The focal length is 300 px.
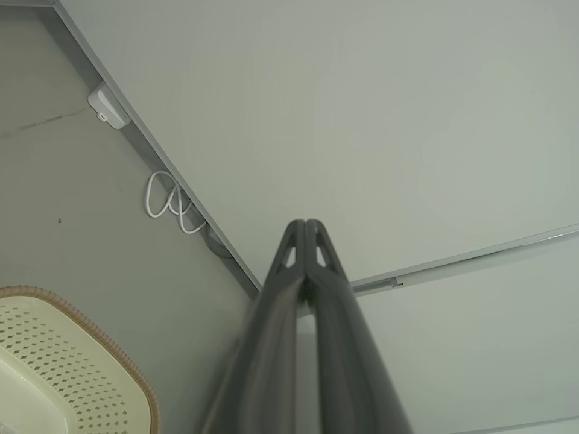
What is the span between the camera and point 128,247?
67.1 centimetres

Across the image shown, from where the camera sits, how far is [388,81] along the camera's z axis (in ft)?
1.937

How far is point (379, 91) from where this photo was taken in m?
0.604

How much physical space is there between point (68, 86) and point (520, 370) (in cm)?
168.3

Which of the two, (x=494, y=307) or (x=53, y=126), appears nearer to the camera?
(x=53, y=126)

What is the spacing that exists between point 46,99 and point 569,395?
2004 millimetres

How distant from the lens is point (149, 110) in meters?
0.690

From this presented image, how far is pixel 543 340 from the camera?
0.958m

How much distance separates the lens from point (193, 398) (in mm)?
699

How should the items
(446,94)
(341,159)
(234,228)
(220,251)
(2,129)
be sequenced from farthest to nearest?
(220,251), (234,228), (341,159), (446,94), (2,129)

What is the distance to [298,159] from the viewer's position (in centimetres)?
71.3

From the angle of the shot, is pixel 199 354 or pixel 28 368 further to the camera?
pixel 199 354

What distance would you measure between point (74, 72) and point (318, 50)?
1.794ft

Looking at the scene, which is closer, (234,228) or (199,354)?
(199,354)

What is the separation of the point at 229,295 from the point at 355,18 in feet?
2.654

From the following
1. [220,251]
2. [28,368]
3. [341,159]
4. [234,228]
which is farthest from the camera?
[220,251]

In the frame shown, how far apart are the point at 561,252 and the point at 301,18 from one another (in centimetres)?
91.4

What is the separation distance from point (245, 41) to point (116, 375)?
0.613 m

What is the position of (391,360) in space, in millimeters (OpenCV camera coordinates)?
(397, 555, 1121)

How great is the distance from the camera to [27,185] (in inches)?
20.46

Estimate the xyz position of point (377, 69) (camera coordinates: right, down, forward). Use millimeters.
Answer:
(181, -305, 580)

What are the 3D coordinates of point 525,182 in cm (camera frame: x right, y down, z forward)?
(58.3, -8.5, 66.9)

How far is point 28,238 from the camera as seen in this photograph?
1.636 feet
